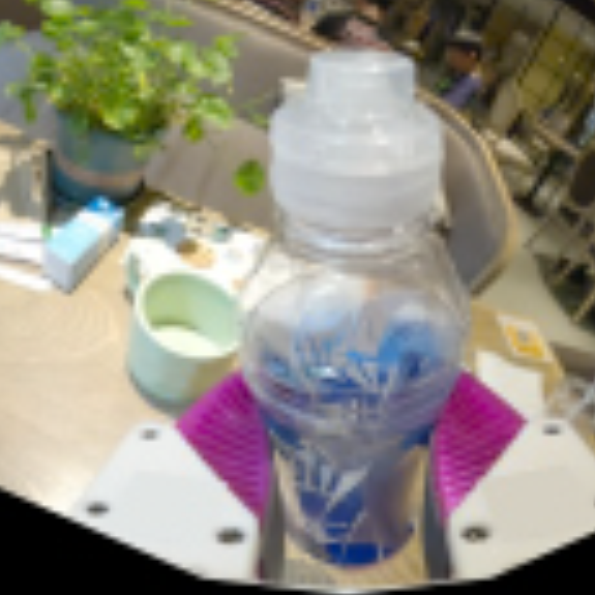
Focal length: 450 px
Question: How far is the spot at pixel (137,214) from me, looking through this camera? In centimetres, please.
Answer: The spot at pixel (137,214) sits about 55.0 centimetres away.

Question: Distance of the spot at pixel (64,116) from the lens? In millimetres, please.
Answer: Roughly 419 millimetres from the viewpoint.

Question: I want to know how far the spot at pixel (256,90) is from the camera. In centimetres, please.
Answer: About 133.5 centimetres.

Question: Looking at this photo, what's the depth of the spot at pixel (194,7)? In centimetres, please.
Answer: I'd estimate 121.4 centimetres.

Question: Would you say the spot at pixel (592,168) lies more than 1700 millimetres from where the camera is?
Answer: Yes

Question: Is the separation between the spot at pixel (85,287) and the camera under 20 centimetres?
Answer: No

